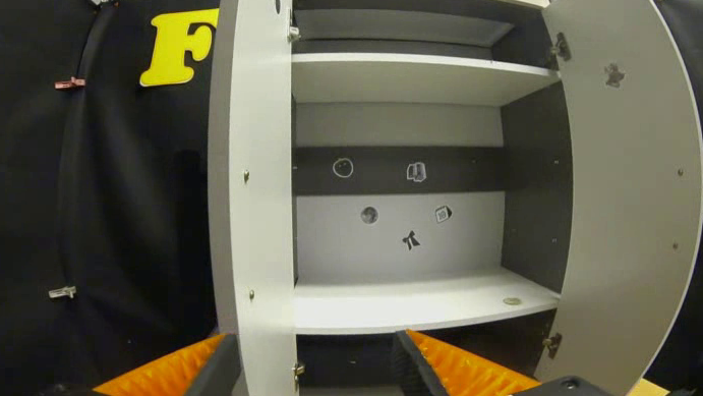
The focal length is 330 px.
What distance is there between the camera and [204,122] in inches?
35.53

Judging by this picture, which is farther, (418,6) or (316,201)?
(316,201)

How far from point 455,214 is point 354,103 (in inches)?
15.08

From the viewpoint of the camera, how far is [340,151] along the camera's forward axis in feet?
2.40

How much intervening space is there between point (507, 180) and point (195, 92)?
947mm

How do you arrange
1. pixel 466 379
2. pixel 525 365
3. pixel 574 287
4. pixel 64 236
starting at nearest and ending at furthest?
pixel 466 379 < pixel 574 287 < pixel 525 365 < pixel 64 236

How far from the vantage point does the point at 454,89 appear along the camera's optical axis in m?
0.62

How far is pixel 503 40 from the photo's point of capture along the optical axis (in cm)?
65.6

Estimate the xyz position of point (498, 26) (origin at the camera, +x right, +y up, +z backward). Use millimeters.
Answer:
(356, 438, -604)

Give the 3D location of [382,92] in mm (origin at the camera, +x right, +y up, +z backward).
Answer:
(69, 254, -658)

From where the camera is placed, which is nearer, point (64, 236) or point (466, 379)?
point (466, 379)

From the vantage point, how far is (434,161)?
751mm

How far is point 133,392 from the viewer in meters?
0.08

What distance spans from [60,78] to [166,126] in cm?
44.9

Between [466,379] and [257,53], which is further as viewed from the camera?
[257,53]

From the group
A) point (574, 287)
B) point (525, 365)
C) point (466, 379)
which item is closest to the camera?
point (466, 379)

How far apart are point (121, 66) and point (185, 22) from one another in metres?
0.29

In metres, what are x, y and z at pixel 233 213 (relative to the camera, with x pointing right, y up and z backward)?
(-0.075, -0.012, -0.197)

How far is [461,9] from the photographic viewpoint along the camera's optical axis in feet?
1.77

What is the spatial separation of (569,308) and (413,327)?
0.28m

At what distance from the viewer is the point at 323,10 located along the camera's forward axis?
0.57m

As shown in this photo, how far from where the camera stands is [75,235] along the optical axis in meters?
0.73

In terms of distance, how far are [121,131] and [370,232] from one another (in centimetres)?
84.4
